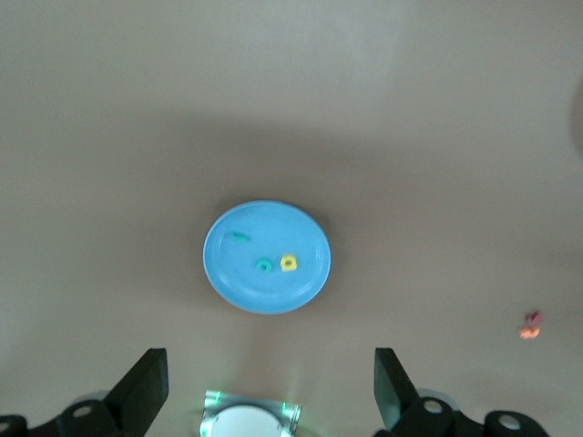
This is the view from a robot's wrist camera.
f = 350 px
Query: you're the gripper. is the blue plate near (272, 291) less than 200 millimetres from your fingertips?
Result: no
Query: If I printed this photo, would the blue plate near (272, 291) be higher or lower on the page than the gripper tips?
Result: higher
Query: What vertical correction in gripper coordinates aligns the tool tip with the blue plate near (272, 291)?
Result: down by 91 millimetres
